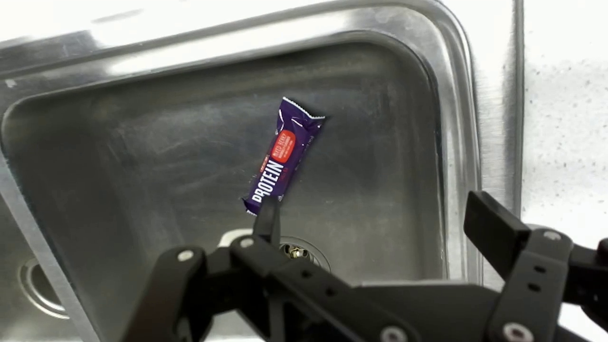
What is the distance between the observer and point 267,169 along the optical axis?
1.279 feet

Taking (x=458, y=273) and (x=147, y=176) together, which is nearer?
(x=458, y=273)

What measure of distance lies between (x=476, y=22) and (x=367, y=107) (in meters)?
0.16

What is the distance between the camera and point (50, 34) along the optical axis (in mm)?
247

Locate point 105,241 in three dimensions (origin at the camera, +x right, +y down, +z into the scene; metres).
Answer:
(-0.227, 0.084, 0.392)

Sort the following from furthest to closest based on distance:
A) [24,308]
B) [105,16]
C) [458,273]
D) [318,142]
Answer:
[24,308], [318,142], [458,273], [105,16]

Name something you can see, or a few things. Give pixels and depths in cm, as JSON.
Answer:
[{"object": "chocolate bar", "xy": [286, 147], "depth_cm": 37.8}, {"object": "steel sink", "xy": [496, 109], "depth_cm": 22.3}]

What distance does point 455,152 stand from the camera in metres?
0.24

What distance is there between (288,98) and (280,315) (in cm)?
29.7

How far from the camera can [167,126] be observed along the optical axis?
401mm

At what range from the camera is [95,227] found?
1.247 ft

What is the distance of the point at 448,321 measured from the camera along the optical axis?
8.1 cm

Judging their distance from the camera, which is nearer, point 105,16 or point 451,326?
point 451,326

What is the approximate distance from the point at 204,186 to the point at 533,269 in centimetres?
38.7

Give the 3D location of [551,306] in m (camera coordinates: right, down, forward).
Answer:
(0.053, 0.030, 0.076)

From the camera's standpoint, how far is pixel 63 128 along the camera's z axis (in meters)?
0.34

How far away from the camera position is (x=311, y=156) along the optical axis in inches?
15.45

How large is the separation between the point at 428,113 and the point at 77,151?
348 millimetres
